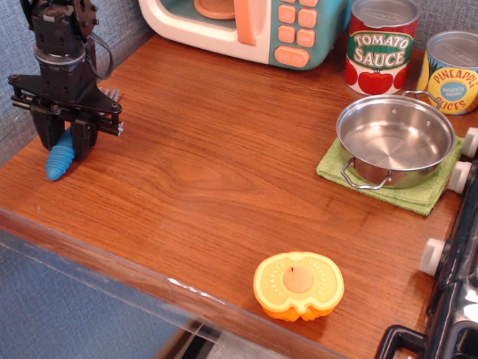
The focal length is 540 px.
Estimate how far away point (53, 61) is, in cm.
42.6
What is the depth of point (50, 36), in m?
0.42
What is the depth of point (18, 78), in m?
0.47
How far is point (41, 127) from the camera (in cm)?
48.7
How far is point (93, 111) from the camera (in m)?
0.48
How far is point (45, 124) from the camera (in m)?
0.48
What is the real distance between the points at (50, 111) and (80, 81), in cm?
4.6
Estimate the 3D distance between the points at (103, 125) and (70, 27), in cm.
9.2
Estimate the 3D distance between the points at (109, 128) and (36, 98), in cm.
6.9
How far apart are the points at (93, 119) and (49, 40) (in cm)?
8.1
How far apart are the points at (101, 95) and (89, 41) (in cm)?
4.7
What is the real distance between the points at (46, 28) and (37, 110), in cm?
8.6
